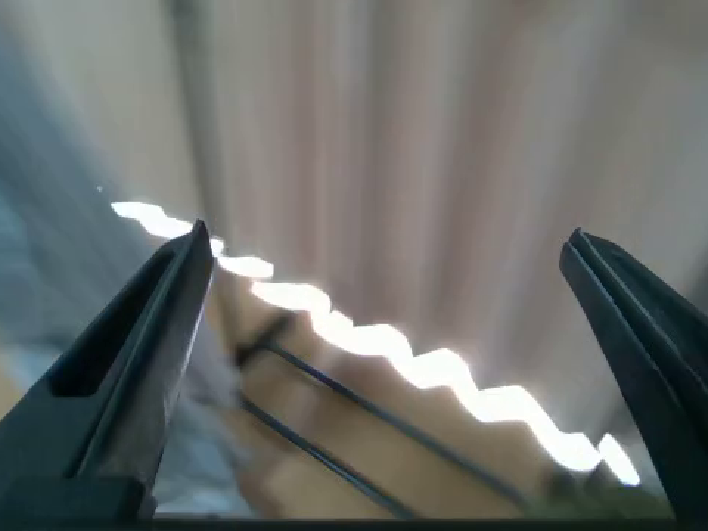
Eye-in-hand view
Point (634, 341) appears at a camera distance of 0.127 m.
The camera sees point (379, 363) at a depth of 1.076 m.
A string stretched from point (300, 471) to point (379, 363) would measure 0.288 m.
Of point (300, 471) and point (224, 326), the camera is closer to point (300, 471).
